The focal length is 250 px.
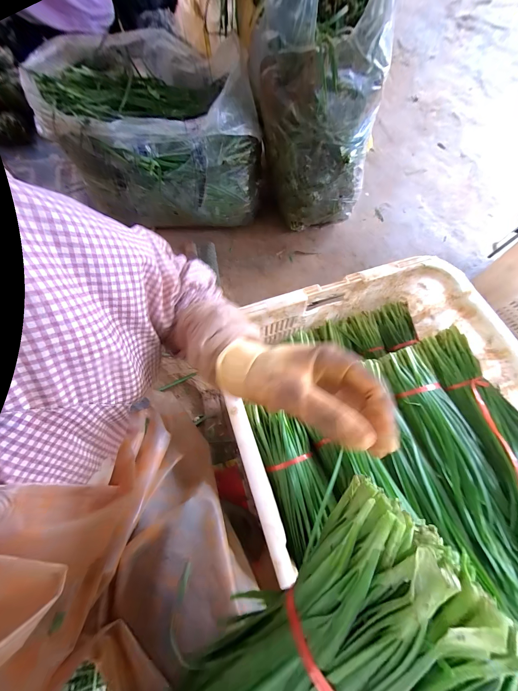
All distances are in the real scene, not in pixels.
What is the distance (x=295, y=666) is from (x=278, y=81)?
925 mm

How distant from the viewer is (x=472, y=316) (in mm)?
441

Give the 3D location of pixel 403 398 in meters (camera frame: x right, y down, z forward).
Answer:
(0.242, 0.088, 0.415)

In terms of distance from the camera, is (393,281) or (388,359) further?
(393,281)

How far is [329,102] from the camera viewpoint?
0.61 meters

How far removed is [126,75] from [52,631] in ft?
3.52

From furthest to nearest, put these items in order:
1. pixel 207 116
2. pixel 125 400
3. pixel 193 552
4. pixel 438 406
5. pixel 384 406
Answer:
pixel 207 116 > pixel 438 406 > pixel 193 552 > pixel 125 400 > pixel 384 406

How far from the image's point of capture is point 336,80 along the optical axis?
568mm

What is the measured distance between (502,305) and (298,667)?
0.90m

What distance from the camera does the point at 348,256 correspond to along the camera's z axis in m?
0.92

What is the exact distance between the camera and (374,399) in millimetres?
179

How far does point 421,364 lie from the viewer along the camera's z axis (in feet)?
1.42

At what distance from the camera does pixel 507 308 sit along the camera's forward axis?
681 mm

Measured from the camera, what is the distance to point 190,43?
3.357 ft

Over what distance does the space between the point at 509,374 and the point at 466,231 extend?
3.103 ft

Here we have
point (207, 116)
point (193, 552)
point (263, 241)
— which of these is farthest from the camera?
point (263, 241)

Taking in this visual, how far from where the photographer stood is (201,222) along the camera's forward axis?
867 millimetres

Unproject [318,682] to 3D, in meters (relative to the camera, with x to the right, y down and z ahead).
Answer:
(0.031, 0.176, 0.129)

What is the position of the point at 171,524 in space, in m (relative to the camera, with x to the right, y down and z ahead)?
(-0.100, 0.206, 0.285)

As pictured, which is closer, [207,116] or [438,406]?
[438,406]

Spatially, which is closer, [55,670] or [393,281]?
[55,670]

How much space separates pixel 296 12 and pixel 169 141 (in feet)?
1.23

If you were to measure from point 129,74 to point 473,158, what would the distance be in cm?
143.8
